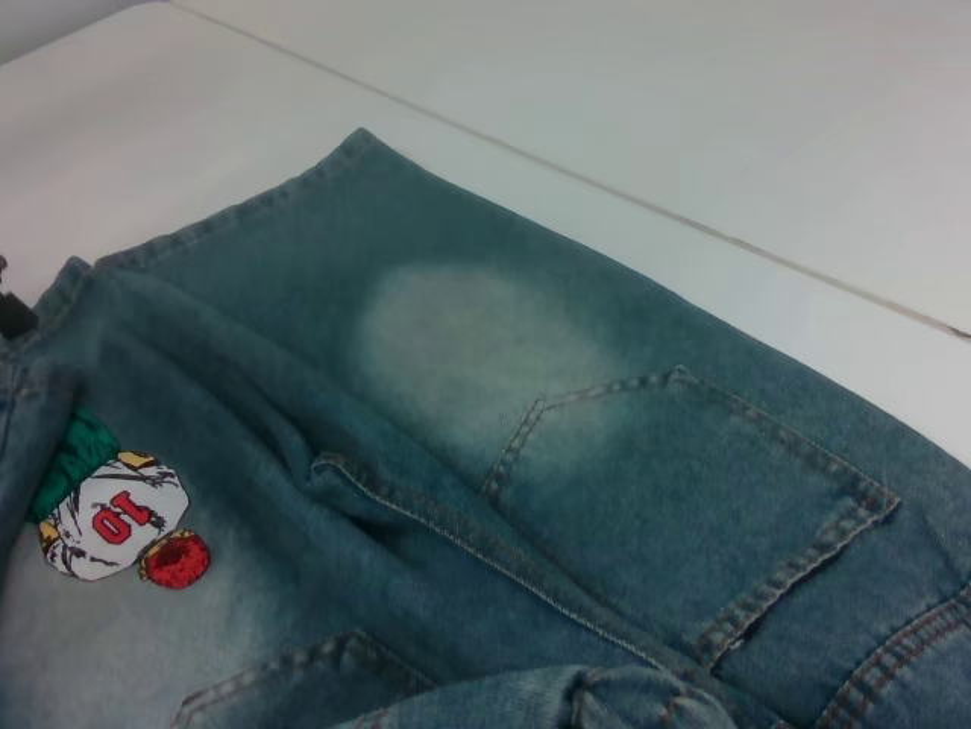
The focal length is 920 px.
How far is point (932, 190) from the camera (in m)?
0.464
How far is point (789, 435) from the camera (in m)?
0.360
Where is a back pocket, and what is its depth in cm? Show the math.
Location: (678, 501)
Edge pixels: (531, 409), (798, 580)
Size in the image = sqrt((798 - 531)^2 + (580 - 409)^2) = 317 px
Real size ≈ 12.8 cm
Distance = focal length * real size / size in the image = 920 * 12.8 / 317 = 37.1 cm
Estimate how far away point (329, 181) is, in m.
0.543
